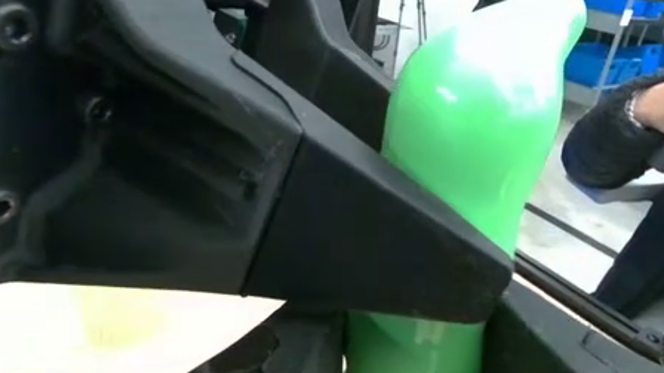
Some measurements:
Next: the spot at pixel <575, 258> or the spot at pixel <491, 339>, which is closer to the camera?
spot at pixel <491, 339>
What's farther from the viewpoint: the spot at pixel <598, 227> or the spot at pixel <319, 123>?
spot at pixel <598, 227>
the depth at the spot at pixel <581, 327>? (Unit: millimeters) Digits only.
71
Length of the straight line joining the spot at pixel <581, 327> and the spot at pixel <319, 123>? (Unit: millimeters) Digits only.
51
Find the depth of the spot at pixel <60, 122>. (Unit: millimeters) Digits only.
70
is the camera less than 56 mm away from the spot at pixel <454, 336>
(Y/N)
N.
